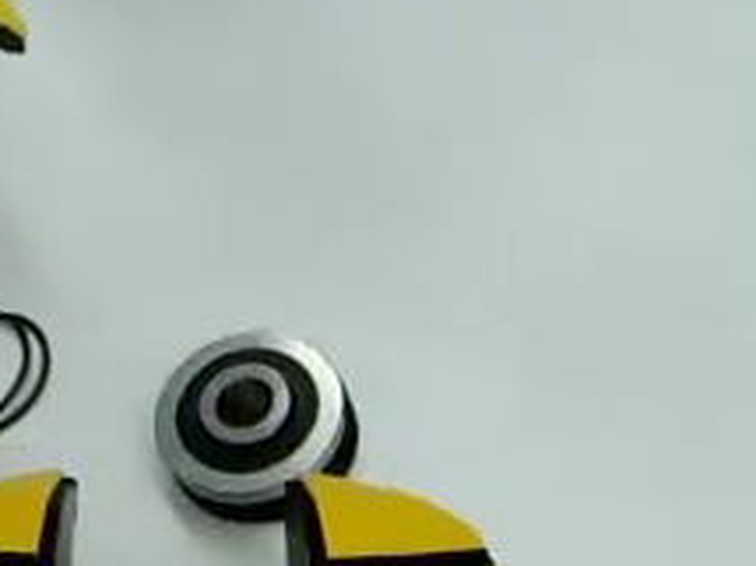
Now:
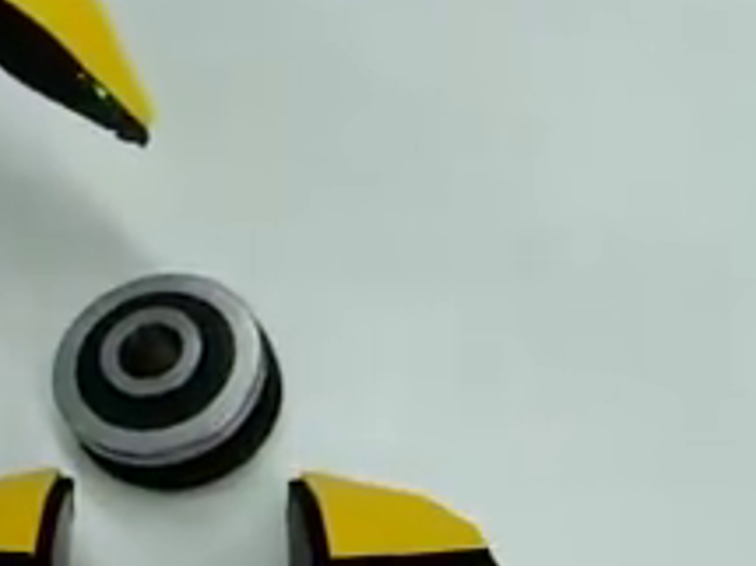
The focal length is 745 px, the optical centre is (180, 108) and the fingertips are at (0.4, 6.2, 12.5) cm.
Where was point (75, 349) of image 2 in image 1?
[174, 401]
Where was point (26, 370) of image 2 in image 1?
[123, 418]
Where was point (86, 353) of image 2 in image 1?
[185, 404]
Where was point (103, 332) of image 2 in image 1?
[200, 385]
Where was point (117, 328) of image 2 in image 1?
[213, 382]
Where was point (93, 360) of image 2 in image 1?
[192, 411]
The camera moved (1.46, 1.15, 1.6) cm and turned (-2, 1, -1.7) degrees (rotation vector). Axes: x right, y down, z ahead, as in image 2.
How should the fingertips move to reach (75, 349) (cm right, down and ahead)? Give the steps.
Same point in image 1: (174, 401)
Lens distortion: noticeable, but triangulation still works here
Without the rotation = (174, 401) rotated by (2, -1, 1.7) degrees = (153, 371)
Disparity in x = 153 − 75 = 78 px
Pixels from centre = 153 − 180 = -27 px
Depth = (focal length × move right − pixels from centre × move ahead) ÷ disparity = (745 × 1.46 − (-27) × 1.6) ÷ 78 = (1087.7 − (-43.2)) ÷ 78 = 1130.9 ÷ 78 = 14.5 cm
Right of the camera ≈ -2.1 cm
Down from the camera ≈ 4.9 cm
From the fingertips = (right, down, depth) − fingertips = (-2.1, 4.9, 14.5) − (0.4, 6.2, 12.5) = (-2.5, -1.3, 2.0) cm
If I closed now, would that point be between the fingertips? no
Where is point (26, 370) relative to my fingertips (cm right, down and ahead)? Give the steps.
Same point in image 1: (123, 418)
Lens distortion: noticeable, but triangulation still works here
Without the rotation = (123, 418) rotated by (2, -1, 1.7) degrees = (102, 386)
Disparity in x = 102 − 26 = 76 px
Pixels from centre = 102 − 180 = -78 px
Depth = (focal length × move right − pixels from centre × move ahead) ÷ disparity = (745 × 1.46 − (-78) × 1.6) ÷ 76 = (1087.7 − (-124.8)) ÷ 76 = 1212.5 ÷ 76 = 16.0 cm
Right of the camera ≈ -3.5 cm
Down from the camera ≈ 6.0 cm
From the fingertips = (right, down, depth) − fingertips = (-3.5, 6.0, 16.0) − (0.4, 6.2, 12.5) = (-3.9, -0.2, 3.5) cm
If I closed now, would that point be between the fingertips? no
